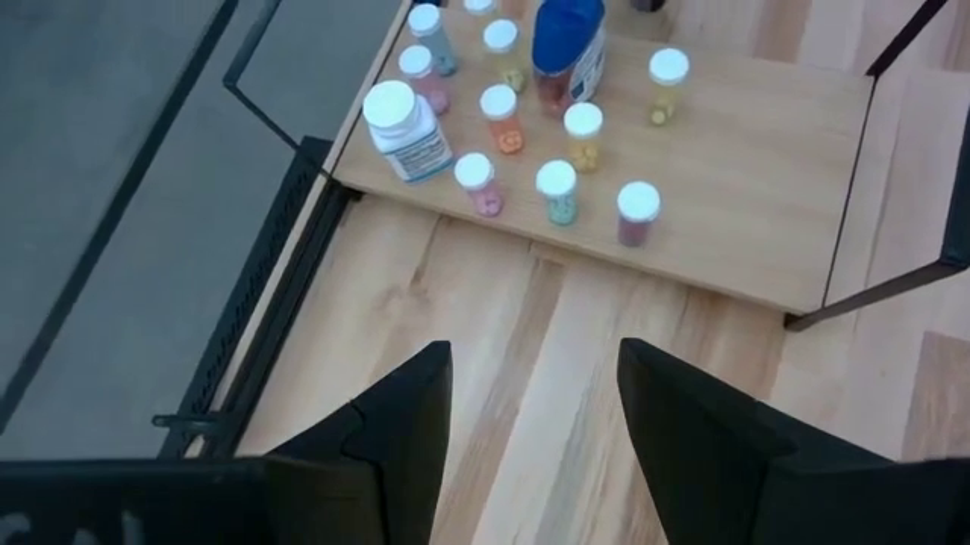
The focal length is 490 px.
(1) How far is the small pink vial at column 473, row 167 from where the picture was taken?
Solution: around 347 millimeters
(2) alignment move for the small pink vial at column 473, row 167?
Solution: 23 millimeters left; 10 millimeters up
(3) What planar nudge makes the fingers point straight at the bottle at column 399, row 115?
Solution: 75 millimeters left; 45 millimeters up
(4) How much more forward travel do the fingers need to be level with the bottle at column 399, row 115?
Solution: around 267 millimeters
